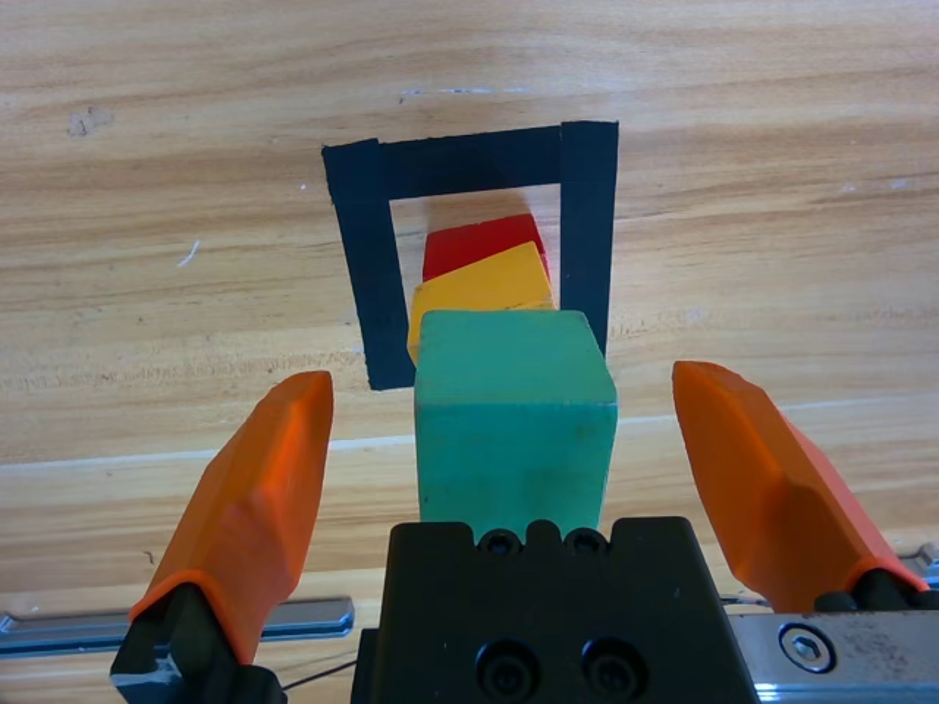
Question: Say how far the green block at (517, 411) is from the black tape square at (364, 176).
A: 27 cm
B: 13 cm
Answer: B: 13 cm

